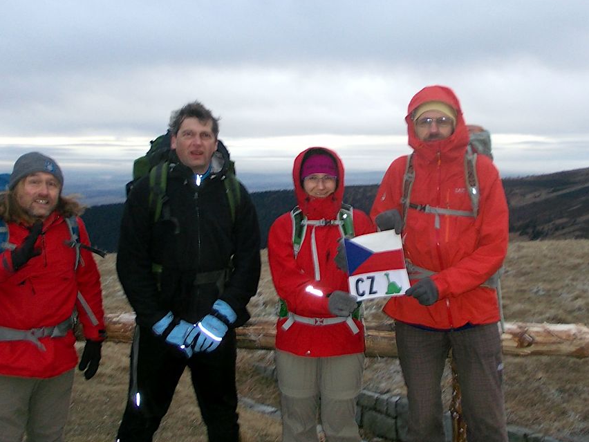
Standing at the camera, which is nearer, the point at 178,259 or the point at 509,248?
the point at 178,259

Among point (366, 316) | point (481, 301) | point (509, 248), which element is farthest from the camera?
point (509, 248)

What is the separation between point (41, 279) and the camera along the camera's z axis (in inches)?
165

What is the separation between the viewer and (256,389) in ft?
34.0

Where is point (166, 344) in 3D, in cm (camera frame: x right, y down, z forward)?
(-95, 92, 424)

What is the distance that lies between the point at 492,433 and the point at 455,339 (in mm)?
710

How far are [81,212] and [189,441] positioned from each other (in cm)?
322

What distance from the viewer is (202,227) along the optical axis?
4229 millimetres

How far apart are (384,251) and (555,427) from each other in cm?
502

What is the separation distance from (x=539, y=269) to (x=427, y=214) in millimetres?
9297

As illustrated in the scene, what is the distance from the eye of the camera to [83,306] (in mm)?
4516

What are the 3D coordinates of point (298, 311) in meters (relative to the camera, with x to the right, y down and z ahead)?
(0.03, 0.68, 4.25)

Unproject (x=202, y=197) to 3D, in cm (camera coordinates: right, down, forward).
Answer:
(-69, -18, 430)

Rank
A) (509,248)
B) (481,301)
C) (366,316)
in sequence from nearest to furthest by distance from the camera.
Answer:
1. (481,301)
2. (366,316)
3. (509,248)

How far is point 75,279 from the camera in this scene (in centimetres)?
444

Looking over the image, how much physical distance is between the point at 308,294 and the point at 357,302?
1.16 feet

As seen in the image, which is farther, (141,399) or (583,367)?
(583,367)

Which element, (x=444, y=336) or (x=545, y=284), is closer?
(x=444, y=336)

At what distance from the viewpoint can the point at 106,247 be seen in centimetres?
2997

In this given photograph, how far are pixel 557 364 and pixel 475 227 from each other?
569 centimetres

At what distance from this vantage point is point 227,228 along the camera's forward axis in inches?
170

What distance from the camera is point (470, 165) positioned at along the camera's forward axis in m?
4.08

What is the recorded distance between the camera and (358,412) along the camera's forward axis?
921cm
